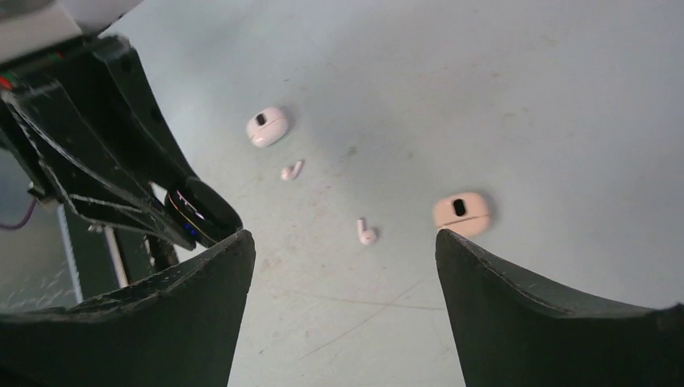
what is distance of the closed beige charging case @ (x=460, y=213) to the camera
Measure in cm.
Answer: About 34.6 cm.
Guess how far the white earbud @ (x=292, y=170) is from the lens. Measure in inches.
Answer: About 17.3 in.
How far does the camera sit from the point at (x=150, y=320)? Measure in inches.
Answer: About 2.8 in.
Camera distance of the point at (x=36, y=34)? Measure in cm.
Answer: About 17.4 cm.
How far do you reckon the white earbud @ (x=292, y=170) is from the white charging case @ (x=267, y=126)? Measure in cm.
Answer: About 6.5 cm.
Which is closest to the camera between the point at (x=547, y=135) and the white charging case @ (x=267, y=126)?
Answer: The point at (x=547, y=135).
